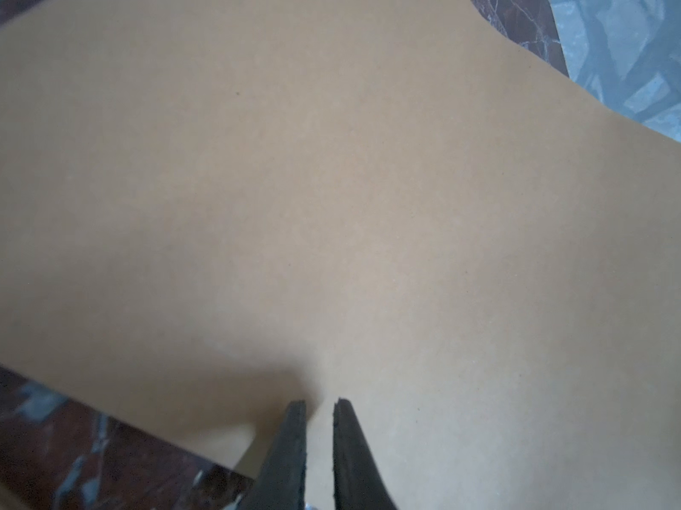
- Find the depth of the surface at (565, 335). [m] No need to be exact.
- 0.20 m
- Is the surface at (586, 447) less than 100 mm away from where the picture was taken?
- no
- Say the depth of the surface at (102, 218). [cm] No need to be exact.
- 7 cm
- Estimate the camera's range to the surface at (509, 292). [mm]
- 174 mm
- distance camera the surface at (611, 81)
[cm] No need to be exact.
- 37 cm
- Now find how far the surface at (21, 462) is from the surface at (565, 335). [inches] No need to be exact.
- 10 in
